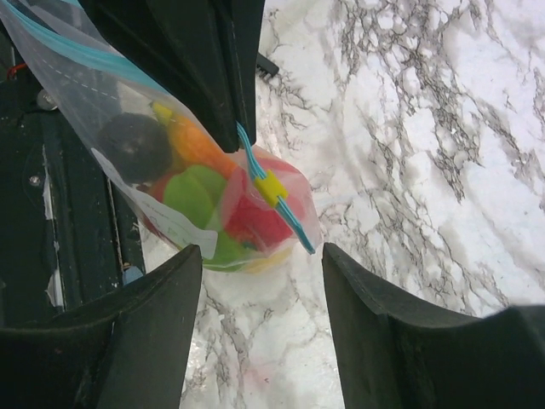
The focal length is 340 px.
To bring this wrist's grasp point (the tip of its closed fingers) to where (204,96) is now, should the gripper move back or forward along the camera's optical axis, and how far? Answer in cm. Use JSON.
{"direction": "back", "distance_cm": 1.8}

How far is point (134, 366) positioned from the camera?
0.249 ft

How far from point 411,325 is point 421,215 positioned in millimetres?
371

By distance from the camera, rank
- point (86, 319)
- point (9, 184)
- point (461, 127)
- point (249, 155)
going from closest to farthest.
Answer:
1. point (86, 319)
2. point (249, 155)
3. point (9, 184)
4. point (461, 127)

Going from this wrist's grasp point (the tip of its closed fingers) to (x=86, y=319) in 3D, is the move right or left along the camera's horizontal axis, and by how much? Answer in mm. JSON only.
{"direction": "left", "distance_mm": 33}

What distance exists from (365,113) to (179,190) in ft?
0.88

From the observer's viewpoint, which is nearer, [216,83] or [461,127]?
[216,83]

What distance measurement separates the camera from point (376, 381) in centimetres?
7.2

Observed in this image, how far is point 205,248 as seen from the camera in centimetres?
25.0

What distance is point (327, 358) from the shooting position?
360 mm

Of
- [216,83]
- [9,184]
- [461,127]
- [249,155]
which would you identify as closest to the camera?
[216,83]

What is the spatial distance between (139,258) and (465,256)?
37.9 cm

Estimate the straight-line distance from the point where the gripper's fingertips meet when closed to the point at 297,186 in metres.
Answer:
0.09

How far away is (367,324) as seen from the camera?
7.6 centimetres

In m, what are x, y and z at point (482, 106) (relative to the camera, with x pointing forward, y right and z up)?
(0.425, 0.267, 0.129)

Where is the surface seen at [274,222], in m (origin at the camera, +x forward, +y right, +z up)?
(0.235, 0.000, -0.012)

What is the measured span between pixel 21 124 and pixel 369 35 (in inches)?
17.67

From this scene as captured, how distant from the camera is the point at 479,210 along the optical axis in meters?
0.40

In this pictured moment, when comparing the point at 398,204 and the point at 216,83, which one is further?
the point at 398,204

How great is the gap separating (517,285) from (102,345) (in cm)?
45.3

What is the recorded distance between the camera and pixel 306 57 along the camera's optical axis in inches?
16.89

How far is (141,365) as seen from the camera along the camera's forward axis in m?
0.08

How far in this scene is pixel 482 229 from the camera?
1.292 ft

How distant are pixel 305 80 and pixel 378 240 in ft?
0.71

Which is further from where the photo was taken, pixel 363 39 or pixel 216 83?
pixel 363 39

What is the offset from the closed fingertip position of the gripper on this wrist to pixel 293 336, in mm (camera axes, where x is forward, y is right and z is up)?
(214, 26, -123)

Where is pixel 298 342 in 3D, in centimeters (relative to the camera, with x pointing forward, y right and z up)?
(36.2, 2.6, -14.8)
